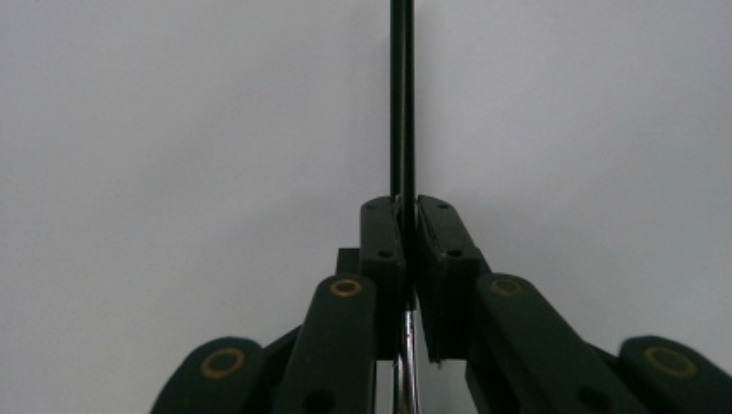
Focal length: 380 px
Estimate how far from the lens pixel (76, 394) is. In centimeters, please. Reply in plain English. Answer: Pixel (76, 394) appears at a camera distance of 12.7 cm.
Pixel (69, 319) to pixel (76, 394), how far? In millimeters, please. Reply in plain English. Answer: The straight-line distance between pixel (69, 319) and pixel (76, 394) is 25 mm.
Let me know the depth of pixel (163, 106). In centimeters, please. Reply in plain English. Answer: The estimated depth of pixel (163, 106) from the camera is 13.9 cm.
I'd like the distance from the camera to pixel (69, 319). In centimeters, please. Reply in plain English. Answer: Measured from the camera, pixel (69, 319) is 13.1 cm away.
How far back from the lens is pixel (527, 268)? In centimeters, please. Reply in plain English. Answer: The distance between the lens and pixel (527, 268) is 12.1 cm.
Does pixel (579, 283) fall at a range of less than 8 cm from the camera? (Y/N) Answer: N.
